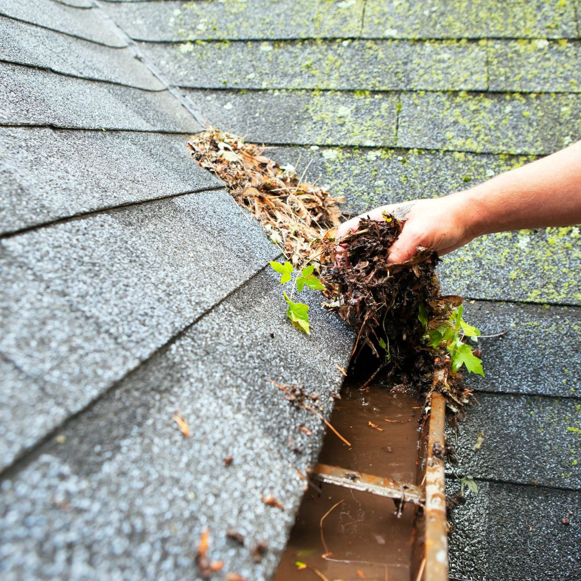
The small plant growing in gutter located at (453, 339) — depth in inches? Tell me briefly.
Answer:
Roughly 33.0 inches.
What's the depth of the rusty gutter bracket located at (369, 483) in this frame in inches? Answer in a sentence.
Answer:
The camera is 25.4 inches from the rusty gutter bracket located at (369, 483).
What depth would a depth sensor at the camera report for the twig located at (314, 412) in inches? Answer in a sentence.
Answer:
It's roughly 25.0 inches from the lens.
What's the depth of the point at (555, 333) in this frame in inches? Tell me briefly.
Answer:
Depth: 35.5 inches.
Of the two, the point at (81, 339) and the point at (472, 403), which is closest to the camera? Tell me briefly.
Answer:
The point at (81, 339).
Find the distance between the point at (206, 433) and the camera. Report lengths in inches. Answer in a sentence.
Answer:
It's about 22.1 inches away.
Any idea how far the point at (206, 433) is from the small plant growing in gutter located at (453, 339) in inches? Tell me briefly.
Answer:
15.0 inches or so.
